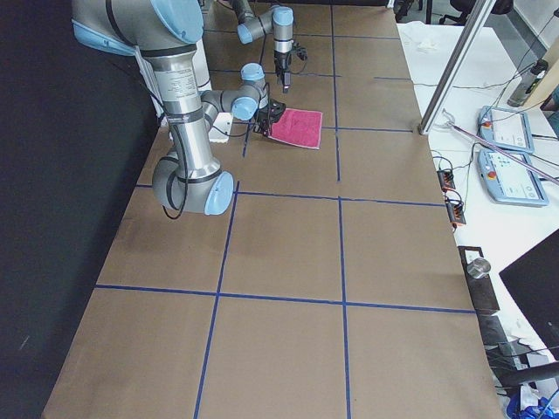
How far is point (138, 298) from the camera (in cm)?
101.4
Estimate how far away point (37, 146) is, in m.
0.840
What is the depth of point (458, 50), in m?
1.134
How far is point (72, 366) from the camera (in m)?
0.904
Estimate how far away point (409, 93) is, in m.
1.617
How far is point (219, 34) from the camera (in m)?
1.938
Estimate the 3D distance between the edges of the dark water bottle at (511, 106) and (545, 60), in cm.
24.7
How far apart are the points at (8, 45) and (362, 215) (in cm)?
109.7
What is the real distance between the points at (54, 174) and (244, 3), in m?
1.073
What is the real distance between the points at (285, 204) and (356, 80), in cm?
87.8
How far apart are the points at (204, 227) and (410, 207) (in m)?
0.768
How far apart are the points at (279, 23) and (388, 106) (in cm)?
64.5
